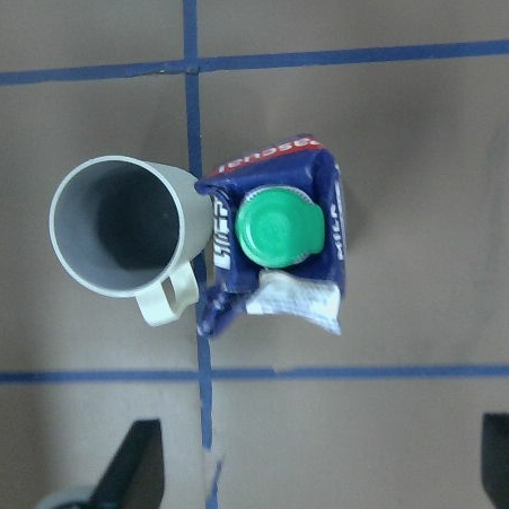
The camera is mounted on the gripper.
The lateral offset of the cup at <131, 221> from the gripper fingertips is 12.4 centimeters to the left.
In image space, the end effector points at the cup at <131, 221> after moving up.
